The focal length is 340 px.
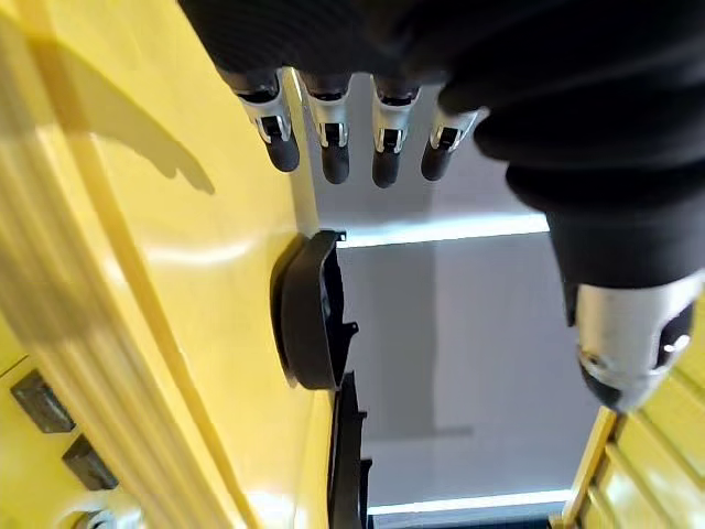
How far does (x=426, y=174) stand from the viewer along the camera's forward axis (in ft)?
0.654

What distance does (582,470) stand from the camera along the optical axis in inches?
38.85

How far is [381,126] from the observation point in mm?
137

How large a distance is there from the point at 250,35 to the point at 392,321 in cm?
98.1

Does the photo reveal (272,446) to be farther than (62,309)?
Yes

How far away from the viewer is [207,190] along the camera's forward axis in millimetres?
172

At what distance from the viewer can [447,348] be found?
108.4 cm

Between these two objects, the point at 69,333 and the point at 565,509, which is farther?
the point at 565,509

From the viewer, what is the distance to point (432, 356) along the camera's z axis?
3.589 feet

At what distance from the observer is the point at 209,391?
6.24 inches

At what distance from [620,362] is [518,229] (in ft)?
3.054

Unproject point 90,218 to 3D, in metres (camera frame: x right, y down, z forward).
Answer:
(-0.088, -0.020, 0.113)

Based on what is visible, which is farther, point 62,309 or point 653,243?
point 62,309

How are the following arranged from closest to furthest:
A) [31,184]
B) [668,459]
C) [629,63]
[629,63] → [31,184] → [668,459]

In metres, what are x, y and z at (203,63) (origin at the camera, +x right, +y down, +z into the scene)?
(-0.080, -0.111, 0.177)

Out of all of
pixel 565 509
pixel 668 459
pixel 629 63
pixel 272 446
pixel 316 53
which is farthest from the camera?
pixel 565 509

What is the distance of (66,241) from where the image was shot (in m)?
0.111

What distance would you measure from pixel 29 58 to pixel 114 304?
75 mm

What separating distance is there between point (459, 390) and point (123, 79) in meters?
1.215

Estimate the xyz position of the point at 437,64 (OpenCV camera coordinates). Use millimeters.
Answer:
(13, -36, 58)

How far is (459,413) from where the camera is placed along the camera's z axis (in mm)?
1219

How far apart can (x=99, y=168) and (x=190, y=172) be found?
4.6cm
